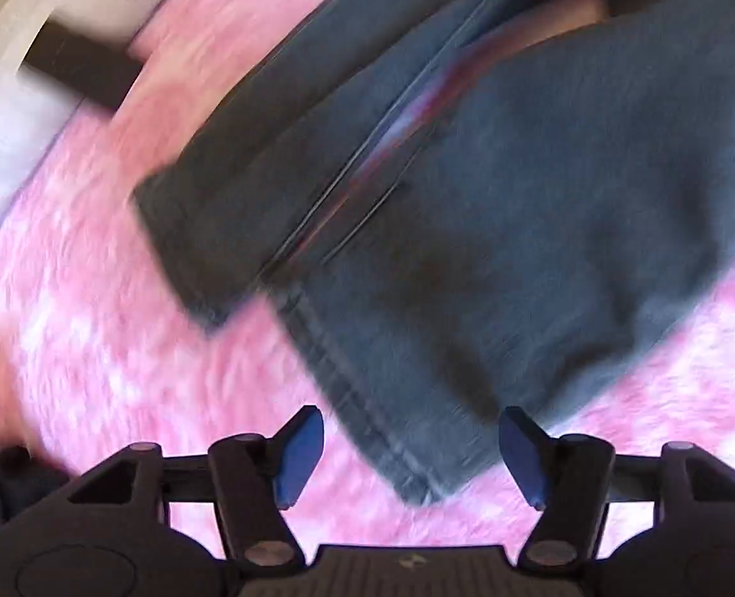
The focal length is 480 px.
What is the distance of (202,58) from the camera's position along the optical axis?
1.161 feet

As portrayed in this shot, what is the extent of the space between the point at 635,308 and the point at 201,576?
17.0 cm

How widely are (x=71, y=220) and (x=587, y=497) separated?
1.514 ft

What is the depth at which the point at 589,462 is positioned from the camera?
84 millimetres

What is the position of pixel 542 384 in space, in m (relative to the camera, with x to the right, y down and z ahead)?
(0.068, 0.034, 0.174)

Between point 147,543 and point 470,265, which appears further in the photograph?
point 470,265

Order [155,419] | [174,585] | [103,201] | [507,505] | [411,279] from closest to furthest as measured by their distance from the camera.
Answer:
[174,585], [507,505], [411,279], [155,419], [103,201]

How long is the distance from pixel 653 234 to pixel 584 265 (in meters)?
0.032

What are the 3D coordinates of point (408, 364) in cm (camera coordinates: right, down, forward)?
(1.7, 2.8, 19.9)

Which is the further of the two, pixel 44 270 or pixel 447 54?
pixel 44 270

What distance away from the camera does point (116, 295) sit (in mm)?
317

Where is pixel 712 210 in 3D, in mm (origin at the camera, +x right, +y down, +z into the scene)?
(137, -37, 151)

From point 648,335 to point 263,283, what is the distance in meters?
0.186

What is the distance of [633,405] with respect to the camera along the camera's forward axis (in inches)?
6.20

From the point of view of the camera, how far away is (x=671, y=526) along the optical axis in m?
0.056

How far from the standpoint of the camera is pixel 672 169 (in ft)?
0.527

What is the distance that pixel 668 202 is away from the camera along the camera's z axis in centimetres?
16.1

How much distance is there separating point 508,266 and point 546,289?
0.059 feet

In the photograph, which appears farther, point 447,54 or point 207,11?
point 207,11

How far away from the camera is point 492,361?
0.600ft

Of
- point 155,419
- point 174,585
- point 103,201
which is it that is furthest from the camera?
point 103,201

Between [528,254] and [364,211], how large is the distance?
0.081m

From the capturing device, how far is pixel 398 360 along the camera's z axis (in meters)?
0.201
